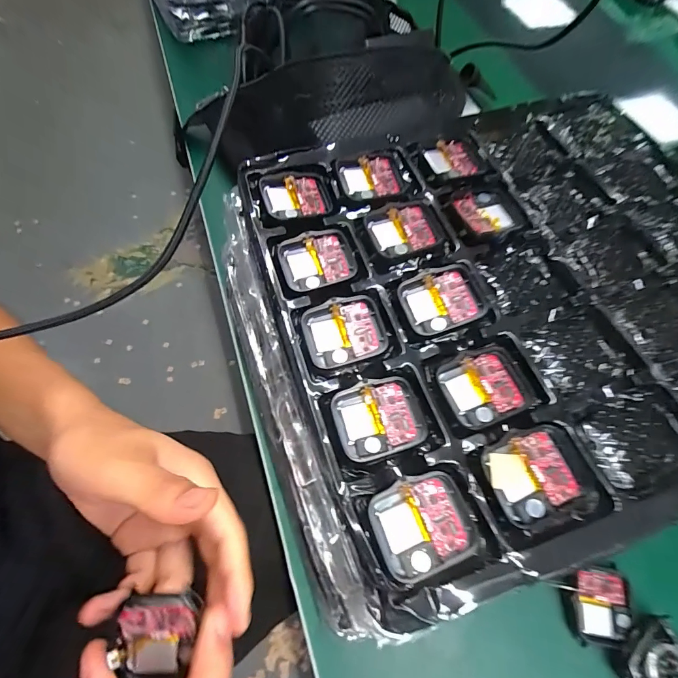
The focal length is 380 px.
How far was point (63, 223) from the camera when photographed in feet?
5.064

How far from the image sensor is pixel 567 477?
17.2 centimetres

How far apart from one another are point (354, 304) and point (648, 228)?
0.646 feet

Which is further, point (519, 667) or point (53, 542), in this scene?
point (53, 542)

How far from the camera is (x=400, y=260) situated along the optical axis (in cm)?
22.5

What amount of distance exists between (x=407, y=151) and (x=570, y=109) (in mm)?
135

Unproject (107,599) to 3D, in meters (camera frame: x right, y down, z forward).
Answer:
(-0.121, 0.136, 0.196)

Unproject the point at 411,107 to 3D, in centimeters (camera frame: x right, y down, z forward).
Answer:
(7.3, -23.6, 38.3)

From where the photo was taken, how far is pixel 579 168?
26.4cm

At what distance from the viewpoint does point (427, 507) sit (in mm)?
171

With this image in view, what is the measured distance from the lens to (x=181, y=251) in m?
1.178

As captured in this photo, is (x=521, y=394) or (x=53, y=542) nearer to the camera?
(x=521, y=394)

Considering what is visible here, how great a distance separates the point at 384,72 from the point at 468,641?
0.446 meters

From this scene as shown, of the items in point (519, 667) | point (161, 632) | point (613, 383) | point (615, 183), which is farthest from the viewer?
point (615, 183)

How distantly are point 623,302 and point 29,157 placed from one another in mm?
1922

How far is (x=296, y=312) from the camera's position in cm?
20.8

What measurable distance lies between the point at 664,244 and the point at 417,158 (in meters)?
0.163

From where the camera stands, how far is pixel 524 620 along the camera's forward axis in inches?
9.68

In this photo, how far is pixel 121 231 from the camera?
1.623m

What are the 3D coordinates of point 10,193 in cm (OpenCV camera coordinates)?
(-128.7, -57.1, 147.2)

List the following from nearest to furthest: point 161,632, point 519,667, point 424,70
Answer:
point 161,632 < point 519,667 < point 424,70

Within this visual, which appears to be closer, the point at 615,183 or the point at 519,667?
the point at 519,667

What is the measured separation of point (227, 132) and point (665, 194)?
1.184 ft
